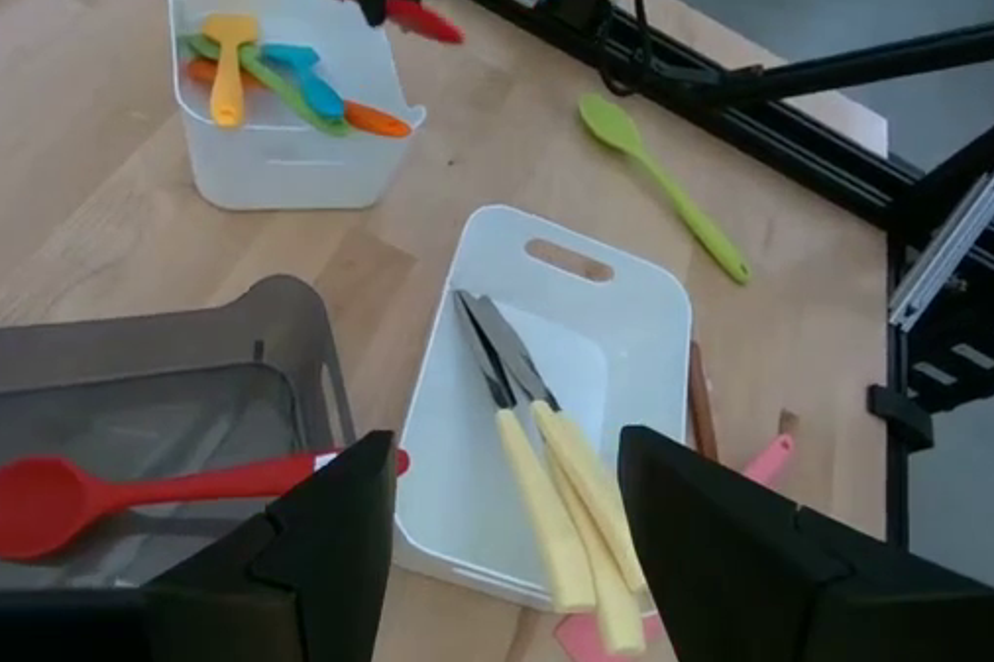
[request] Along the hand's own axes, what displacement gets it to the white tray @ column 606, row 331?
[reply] Measured from the fingertips in the gripper frame, the white tray @ column 606, row 331 lies 9.6 centimeters right, 8.3 centimeters down and 30.0 centimeters forward.
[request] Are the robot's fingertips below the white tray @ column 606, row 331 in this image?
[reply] Yes.
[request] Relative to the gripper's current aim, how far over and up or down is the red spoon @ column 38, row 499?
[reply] Move 18.8 centimeters left and 10.5 centimeters down to align with the red spoon @ column 38, row 499.
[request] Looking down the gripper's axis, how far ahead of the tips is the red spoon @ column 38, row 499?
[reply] 13.8 centimeters from the fingertips.
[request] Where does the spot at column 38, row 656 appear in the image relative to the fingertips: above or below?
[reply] In the image, the spot at column 38, row 656 is below the fingertips.
